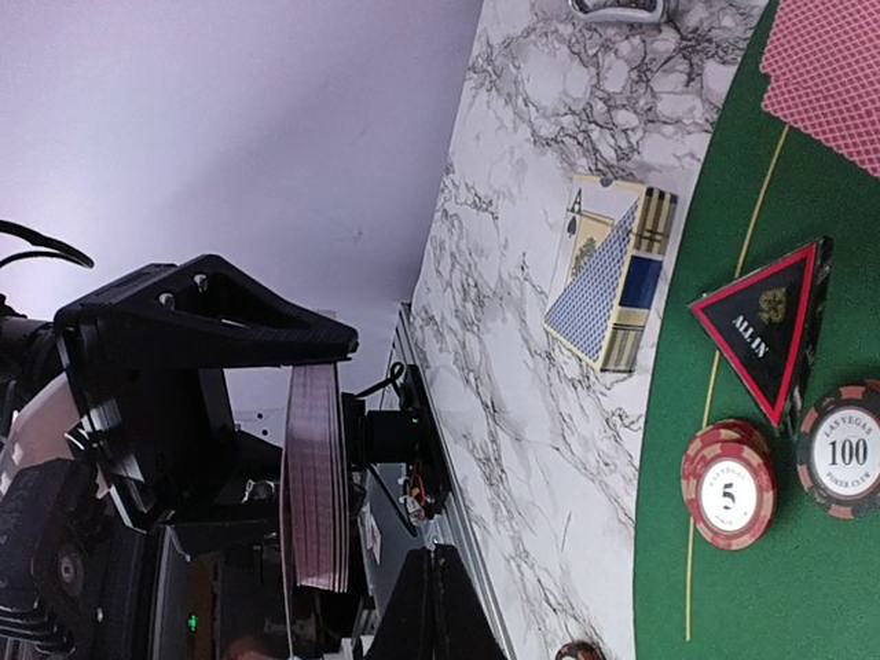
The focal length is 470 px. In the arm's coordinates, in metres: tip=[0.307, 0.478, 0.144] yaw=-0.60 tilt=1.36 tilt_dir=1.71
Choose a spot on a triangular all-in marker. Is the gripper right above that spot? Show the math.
Triangular all-in marker: pixel (766, 327)
Where the gripper would land: (754, 511)
Gap right in the picture ≈ 0.016 m
Gap up in the picture ≈ 0.062 m
Picture right, in the arm's axes = (cos(yaw), sin(yaw)) = (cos(-0.60), sin(-0.60)) = (0.825, -0.565)
Picture up, in the arm's axes = (-sin(yaw), cos(yaw)) = (0.565, 0.825)
Move = gap right × picture right + gap up × picture up = 0.016 × (0.825, -0.565) + 0.062 × (0.565, 0.825) = (0.048, 0.042) m
Target = tip + move = (0.307, 0.478) + (0.048, 0.042) = (0.355, 0.520) m
Length of the move = √(0.048² + 0.042²) = 0.064 m
Lined up (within 0.02 m)? 0.064 ≥ 0.02, so no
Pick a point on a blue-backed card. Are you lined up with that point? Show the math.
Blue-backed card: pixel (612, 275)
Where the gripper would land: (754, 511)
Gap right in the picture ≈ -0.053 m
Gap up in the picture ≈ 0.111 m
Picture right, in the arm's axes = (cos(yaw), sin(yaw)) = (cos(-0.60), sin(-0.60)) = (0.825, -0.565)
Picture up, in the arm's axes = (-sin(yaw), cos(yaw)) = (0.565, 0.825)
Move = gap right × picture right + gap up × picture up = -0.053 × (0.825, -0.565) + 0.111 × (0.565, 0.825) = (0.019, 0.122) m
Target = tip + move = (0.307, 0.478) + (0.019, 0.122) = (0.326, 0.600) m
Length of the move = √(0.019² + 0.122²) = 0.123 m
Lined up (within 0.02 m)? 0.123 ≥ 0.02, so no
